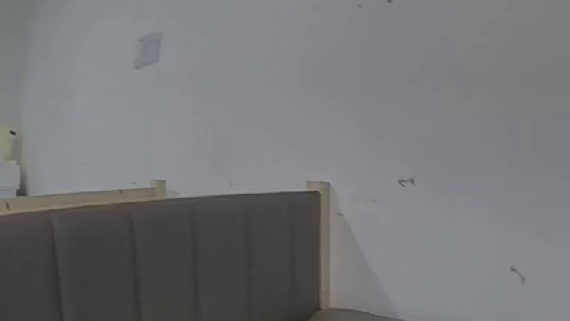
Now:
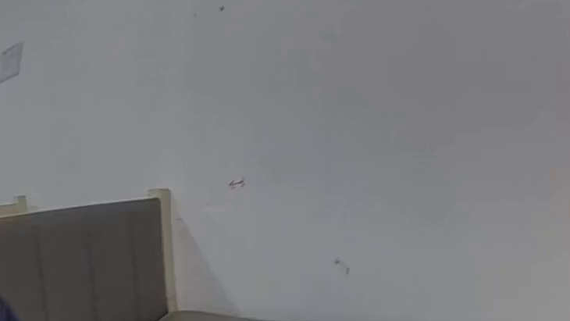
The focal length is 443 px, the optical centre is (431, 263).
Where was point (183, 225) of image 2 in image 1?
[344, 220]
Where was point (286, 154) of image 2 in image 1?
[464, 153]
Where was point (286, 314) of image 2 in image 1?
[451, 320]
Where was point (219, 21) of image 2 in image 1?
[387, 11]
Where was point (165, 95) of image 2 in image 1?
[327, 85]
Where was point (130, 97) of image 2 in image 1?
[286, 86]
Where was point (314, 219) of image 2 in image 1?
[491, 223]
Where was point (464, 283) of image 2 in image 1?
out of view
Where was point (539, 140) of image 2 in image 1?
out of view
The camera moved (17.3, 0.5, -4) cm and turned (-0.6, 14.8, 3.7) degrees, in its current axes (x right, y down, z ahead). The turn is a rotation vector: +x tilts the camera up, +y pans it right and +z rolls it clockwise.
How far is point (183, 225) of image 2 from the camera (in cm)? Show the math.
Match in image 1: (344, 220)
Lens distortion: too large to triangulate
Depth by eye ≈ 125.3 cm
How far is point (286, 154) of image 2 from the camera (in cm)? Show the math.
Match in image 1: (464, 153)
Lens distortion: too large to triangulate
Depth by eye ≈ 116.5 cm
